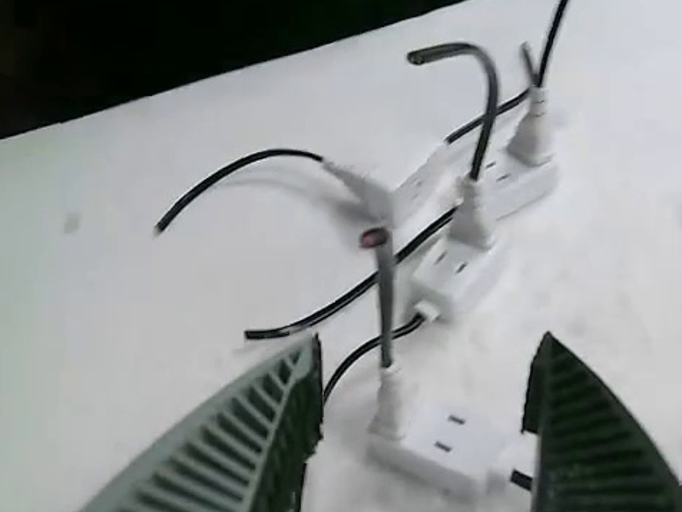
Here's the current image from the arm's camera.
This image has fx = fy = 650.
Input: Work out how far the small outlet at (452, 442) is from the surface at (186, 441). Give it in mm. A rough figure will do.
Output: approximately 157 mm
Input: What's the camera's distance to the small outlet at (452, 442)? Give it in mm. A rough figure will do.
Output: approximately 239 mm
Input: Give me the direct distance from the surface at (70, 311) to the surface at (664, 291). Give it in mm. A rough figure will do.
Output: approximately 264 mm
